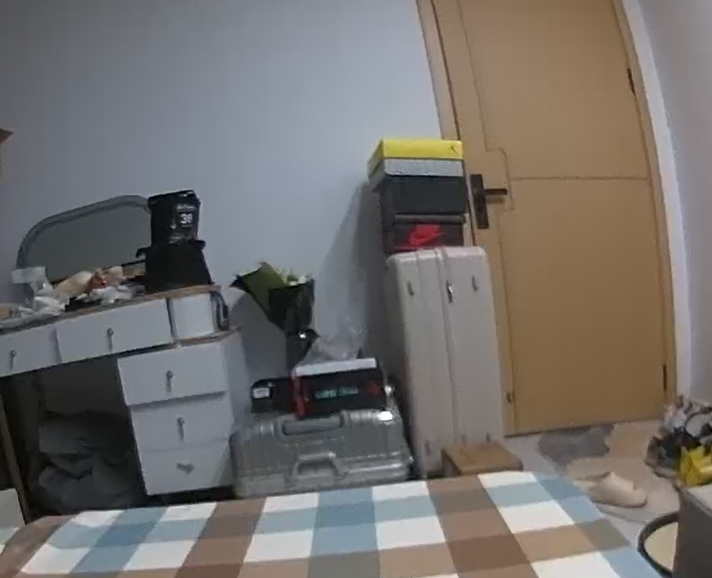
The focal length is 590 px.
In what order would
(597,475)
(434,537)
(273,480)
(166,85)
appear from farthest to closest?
(166,85), (597,475), (273,480), (434,537)

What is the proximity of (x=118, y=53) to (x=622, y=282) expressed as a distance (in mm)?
2254

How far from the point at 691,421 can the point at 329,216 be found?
151.9cm

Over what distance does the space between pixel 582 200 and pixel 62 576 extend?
2245mm

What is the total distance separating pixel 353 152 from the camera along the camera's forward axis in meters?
2.229

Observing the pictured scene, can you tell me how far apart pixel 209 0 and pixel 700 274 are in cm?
226.3

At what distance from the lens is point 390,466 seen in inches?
59.34

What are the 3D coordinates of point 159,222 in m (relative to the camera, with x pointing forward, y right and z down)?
(1.806, -0.614, -0.235)

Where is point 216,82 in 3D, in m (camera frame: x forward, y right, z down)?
(2.215, -0.528, -0.853)

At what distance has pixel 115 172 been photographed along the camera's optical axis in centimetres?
220.3

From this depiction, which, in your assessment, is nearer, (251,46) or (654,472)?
(654,472)

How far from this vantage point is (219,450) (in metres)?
1.755

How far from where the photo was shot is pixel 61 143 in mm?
2198

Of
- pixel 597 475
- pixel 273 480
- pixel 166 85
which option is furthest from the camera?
pixel 166 85

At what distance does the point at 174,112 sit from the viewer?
2.209 metres

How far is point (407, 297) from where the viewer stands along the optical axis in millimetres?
1713

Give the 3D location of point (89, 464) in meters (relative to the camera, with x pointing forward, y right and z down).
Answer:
(1.856, -0.944, 0.580)

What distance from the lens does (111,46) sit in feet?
7.231

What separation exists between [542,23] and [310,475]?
2042mm

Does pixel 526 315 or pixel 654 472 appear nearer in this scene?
pixel 654 472

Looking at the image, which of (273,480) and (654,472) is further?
(654,472)

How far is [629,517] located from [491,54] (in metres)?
1.800

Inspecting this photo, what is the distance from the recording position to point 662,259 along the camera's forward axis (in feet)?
7.400
